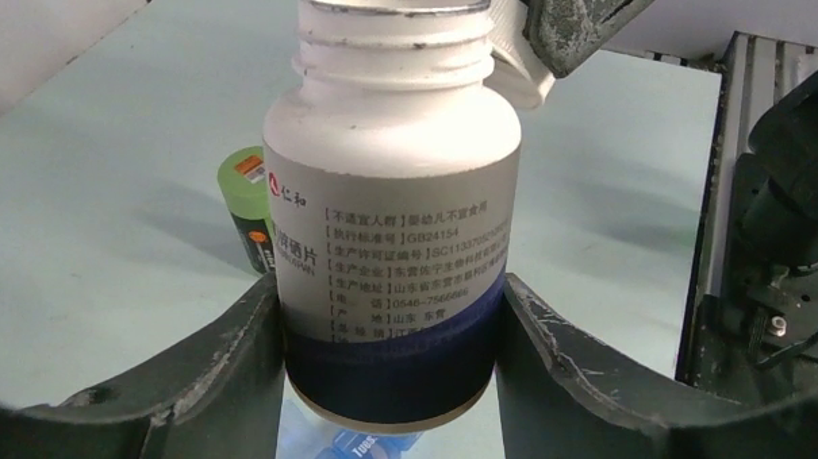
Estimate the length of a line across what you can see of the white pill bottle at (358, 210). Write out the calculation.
Actual size ≈ 4.6 cm
Edges: (271, 210), (511, 210)
Size in pixels = 511 - 271 = 240 px
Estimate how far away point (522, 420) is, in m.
0.11
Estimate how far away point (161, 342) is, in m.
0.44
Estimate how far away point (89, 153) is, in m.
0.59
